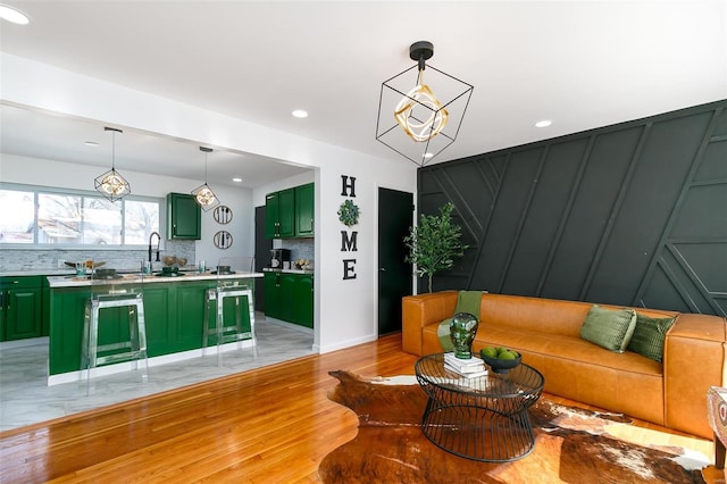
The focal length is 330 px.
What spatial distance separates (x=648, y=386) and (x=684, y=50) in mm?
2411

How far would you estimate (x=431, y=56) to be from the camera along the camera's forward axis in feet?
7.37

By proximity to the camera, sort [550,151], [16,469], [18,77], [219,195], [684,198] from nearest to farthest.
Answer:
[16,469] → [18,77] → [684,198] → [550,151] → [219,195]

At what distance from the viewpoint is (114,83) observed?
8.86 ft

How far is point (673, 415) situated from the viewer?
2328 millimetres

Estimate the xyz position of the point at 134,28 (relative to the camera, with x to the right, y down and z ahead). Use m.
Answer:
(-1.43, -1.33, 2.04)

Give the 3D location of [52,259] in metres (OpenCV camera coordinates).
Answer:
(-4.78, 0.27, 5.01)

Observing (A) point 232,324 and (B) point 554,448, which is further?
(A) point 232,324

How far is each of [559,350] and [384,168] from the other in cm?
324

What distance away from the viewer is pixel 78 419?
2.44 metres

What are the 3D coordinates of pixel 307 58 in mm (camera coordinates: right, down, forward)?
(-406, -1324, 2350)

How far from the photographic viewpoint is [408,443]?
2127mm

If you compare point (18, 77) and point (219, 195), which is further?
point (219, 195)

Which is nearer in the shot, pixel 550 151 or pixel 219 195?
pixel 550 151

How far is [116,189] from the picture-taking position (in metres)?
4.01

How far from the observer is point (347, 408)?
2637 millimetres

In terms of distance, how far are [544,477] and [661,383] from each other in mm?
1328

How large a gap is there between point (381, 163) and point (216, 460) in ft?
13.2

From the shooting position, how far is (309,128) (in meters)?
3.72

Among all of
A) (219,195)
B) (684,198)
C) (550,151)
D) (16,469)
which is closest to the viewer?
(16,469)

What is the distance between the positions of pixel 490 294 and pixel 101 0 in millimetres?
4384

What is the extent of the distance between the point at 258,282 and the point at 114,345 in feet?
11.5

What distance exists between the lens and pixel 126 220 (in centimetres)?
569
